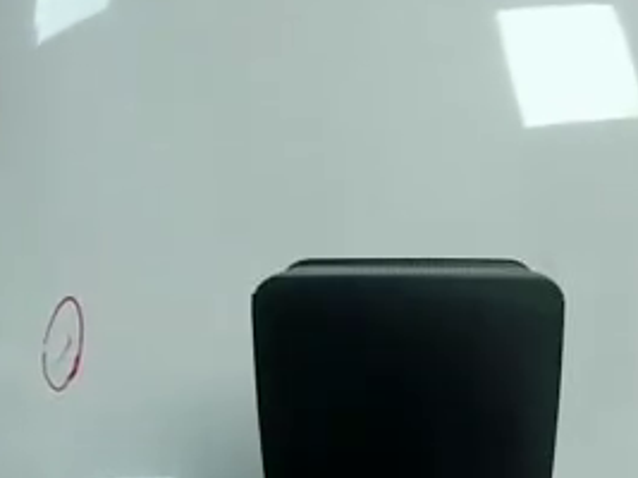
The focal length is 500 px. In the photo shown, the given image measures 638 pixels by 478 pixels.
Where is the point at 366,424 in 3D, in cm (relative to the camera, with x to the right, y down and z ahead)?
(0.7, 2.8, 7.4)

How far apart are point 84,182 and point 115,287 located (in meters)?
0.050

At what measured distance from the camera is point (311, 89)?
18.6 centimetres

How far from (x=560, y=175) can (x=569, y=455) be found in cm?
10.4

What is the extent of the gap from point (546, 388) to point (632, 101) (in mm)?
143

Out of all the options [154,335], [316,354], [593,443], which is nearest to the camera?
[316,354]

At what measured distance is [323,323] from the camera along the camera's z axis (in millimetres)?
75

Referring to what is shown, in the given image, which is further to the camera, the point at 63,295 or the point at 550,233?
the point at 63,295

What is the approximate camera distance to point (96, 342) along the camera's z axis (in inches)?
8.02

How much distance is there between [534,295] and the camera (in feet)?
0.231

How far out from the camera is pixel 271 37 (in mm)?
191

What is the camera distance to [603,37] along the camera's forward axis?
0.162m

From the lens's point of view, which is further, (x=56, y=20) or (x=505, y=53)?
(x=56, y=20)

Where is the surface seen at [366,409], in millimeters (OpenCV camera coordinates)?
(7, 26, 74)

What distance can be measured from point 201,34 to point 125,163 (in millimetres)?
62

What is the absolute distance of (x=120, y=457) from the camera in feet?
0.657

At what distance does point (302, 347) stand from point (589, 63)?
0.159m

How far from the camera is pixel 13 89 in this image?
224mm

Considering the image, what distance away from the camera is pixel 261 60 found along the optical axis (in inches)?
7.54

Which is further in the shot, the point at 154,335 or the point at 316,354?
the point at 154,335

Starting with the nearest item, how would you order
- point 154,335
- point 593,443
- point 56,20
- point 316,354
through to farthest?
1. point 316,354
2. point 593,443
3. point 154,335
4. point 56,20

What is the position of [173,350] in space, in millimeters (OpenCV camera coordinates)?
(-60, 43, 194)

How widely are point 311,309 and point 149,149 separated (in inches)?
5.96
